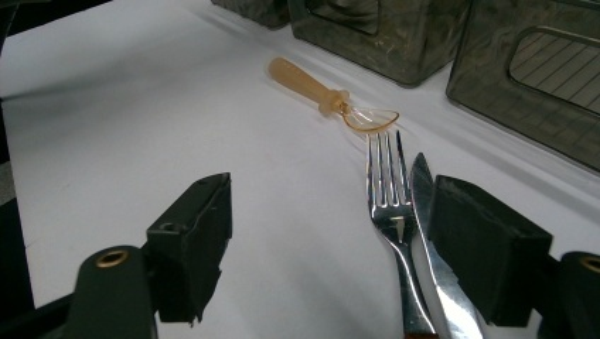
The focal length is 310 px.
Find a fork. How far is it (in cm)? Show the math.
Location: (391, 208)
Endpoints: (385, 239), (418, 233)
Apparent span = √((418 − 385)² + (239 − 233)²) = 34 px
Actual span ≈ 1.7 cm
Depth = focal length × actual span ÷ apparent span = 310 × 1.7 ÷ 34 = 15.5 cm
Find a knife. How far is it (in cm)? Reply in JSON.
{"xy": [459, 311], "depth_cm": 12.5}
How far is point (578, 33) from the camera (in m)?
0.137
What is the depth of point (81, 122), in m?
0.268
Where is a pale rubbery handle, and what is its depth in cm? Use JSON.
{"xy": [286, 74], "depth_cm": 24.6}
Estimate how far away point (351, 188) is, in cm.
17.8
